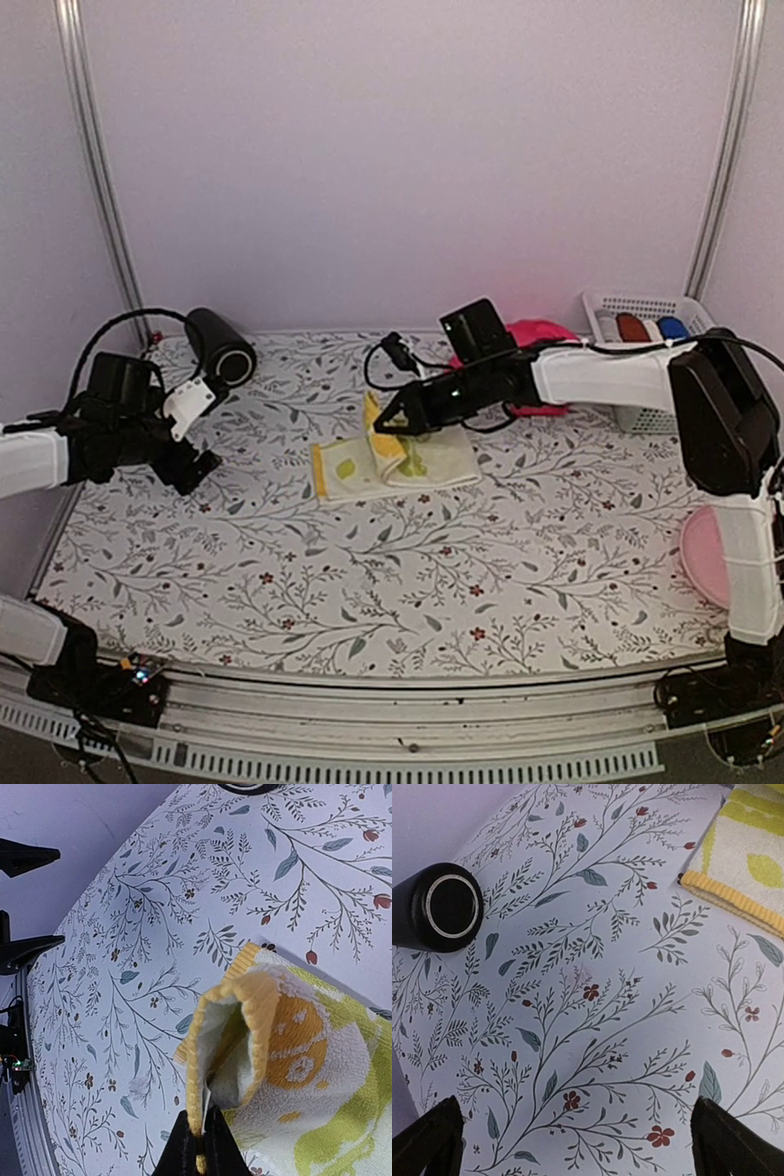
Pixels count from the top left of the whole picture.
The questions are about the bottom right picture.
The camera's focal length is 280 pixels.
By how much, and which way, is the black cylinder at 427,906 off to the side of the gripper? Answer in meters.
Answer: 0.145 m left, more or less.
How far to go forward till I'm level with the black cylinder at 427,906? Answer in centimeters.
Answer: Around 18.2 cm to go.
